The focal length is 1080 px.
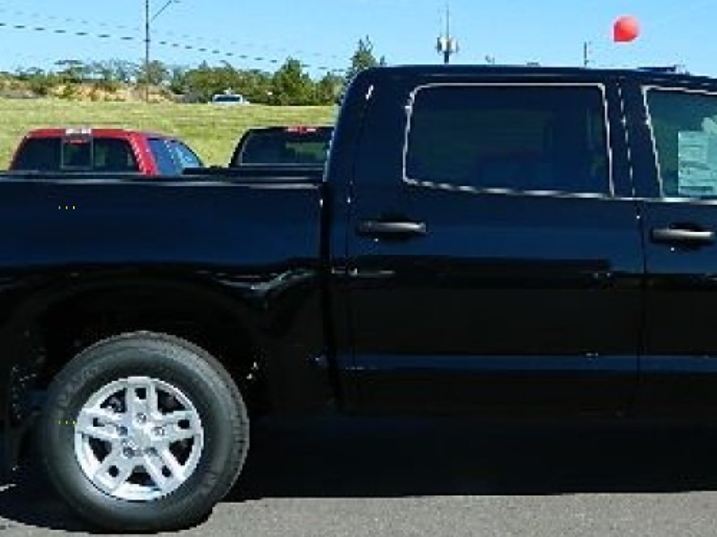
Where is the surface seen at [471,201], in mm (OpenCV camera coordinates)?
(453, -271, 4296)

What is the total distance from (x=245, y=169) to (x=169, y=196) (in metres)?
3.08

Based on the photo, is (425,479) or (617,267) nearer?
(617,267)

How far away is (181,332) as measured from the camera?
4.64 metres

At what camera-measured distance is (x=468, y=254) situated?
4226 millimetres

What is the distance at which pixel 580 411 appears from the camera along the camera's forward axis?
4.33m

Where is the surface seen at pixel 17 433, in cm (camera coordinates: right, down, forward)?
(-135, 66, 457)

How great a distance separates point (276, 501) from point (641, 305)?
71.4 inches

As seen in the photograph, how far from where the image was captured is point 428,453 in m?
5.44

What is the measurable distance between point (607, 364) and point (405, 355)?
0.82 meters

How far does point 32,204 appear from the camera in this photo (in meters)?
4.48

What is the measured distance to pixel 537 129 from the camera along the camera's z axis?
4398 millimetres

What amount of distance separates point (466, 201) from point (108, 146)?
7891 millimetres

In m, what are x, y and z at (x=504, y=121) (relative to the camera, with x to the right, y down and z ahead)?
(0.61, -0.62, 4.44)

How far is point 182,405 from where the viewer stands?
4473 millimetres

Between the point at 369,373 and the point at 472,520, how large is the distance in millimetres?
758

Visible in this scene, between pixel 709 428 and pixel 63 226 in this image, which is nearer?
pixel 63 226

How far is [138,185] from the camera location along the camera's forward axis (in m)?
4.48

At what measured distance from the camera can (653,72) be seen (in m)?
4.46

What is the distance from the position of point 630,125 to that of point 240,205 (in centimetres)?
162

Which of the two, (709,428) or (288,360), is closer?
(288,360)
